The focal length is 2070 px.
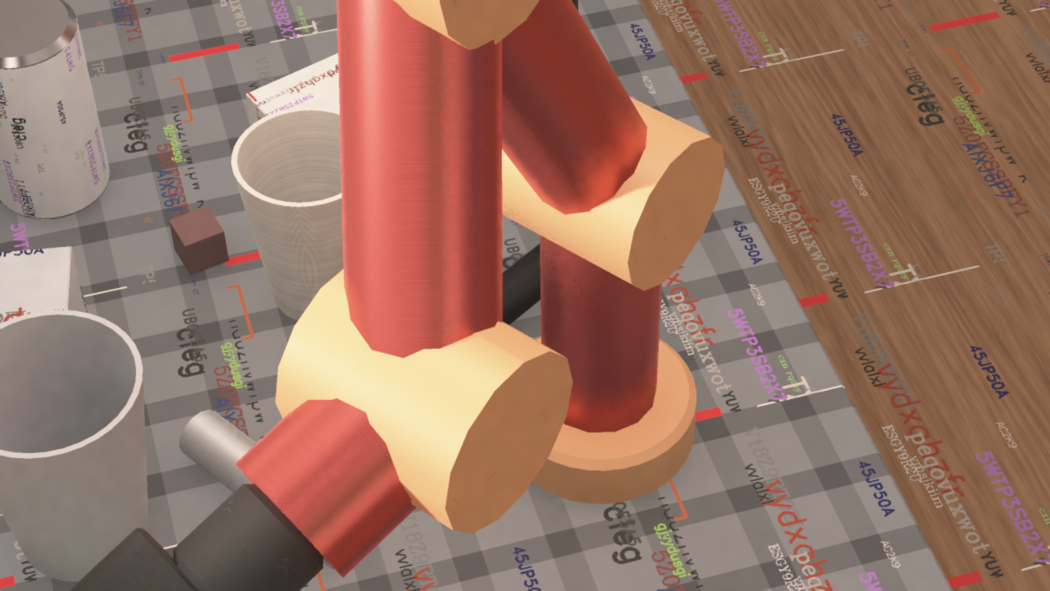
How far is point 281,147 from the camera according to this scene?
3.691ft

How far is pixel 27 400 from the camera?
1.023 meters

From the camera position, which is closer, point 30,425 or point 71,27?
point 30,425

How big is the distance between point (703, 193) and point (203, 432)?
293mm

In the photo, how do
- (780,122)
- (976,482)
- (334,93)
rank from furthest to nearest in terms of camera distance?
(780,122) > (976,482) > (334,93)

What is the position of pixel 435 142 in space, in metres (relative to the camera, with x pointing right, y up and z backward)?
(-0.031, 0.054, -0.729)

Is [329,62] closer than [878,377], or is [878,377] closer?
[329,62]

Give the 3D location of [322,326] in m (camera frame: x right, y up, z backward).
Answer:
(-0.075, -0.011, -0.766)

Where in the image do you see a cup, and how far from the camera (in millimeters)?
[294,174], 1139 millimeters

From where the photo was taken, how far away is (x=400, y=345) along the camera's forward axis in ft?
2.464

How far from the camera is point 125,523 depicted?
1.011 meters

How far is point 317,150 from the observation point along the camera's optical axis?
1132 millimetres

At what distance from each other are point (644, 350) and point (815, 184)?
116.0 cm

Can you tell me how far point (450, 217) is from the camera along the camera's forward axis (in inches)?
29.09

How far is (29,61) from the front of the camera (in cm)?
111.8

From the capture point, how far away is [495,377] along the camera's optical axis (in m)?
0.741

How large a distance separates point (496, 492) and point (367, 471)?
5.4cm
